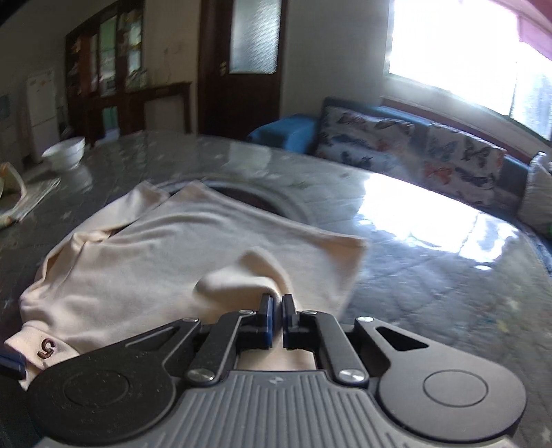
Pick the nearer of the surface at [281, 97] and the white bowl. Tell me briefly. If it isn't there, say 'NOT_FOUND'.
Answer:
the white bowl
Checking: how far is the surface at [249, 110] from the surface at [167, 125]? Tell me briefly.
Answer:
That's roughly 861 mm.
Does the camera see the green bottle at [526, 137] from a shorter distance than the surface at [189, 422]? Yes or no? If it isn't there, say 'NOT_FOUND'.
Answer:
NOT_FOUND
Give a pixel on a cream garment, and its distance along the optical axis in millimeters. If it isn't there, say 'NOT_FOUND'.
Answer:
[155, 248], 282 mm
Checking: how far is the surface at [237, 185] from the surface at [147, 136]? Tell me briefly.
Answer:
It's about 531 mm.
